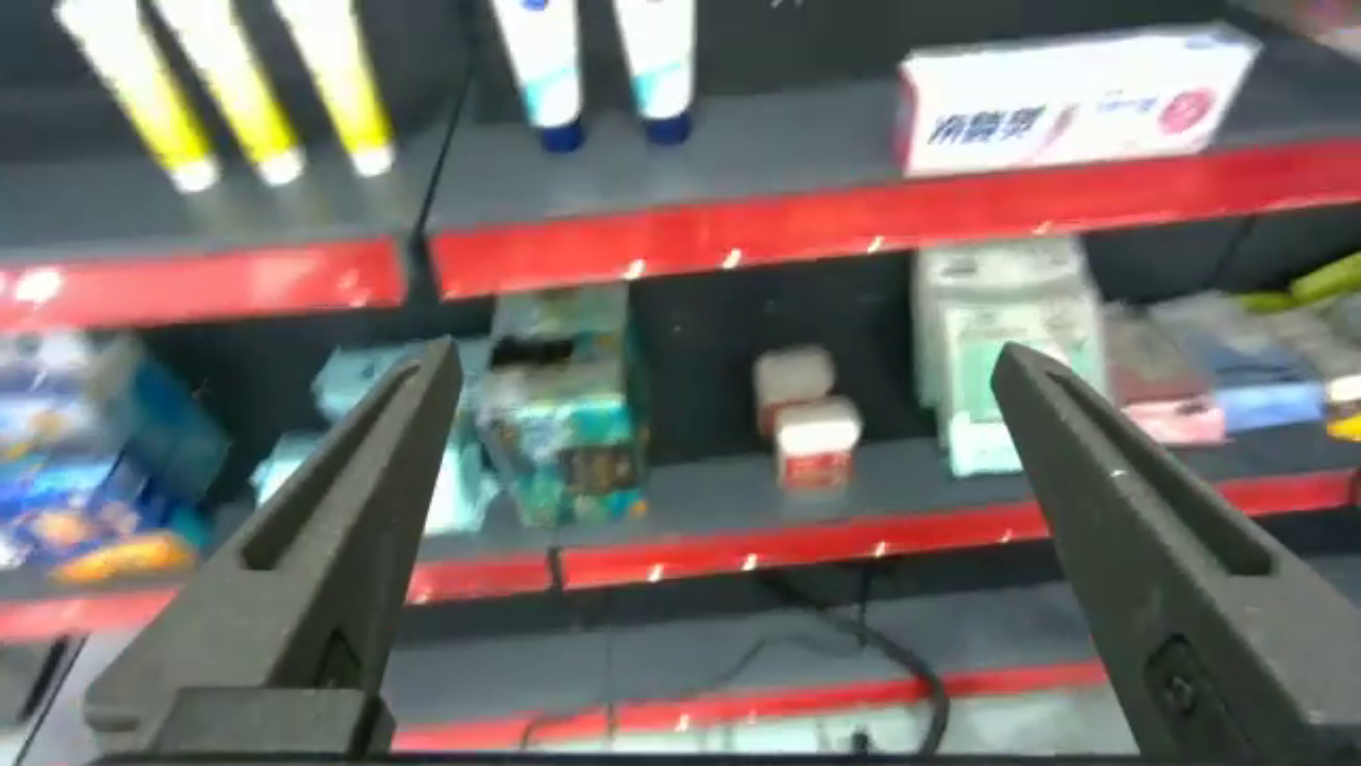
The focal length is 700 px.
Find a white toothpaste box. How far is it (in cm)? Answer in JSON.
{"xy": [1117, 94], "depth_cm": 41.3}
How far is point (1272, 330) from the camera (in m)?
0.83
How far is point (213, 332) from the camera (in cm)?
78.6
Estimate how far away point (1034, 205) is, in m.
0.45
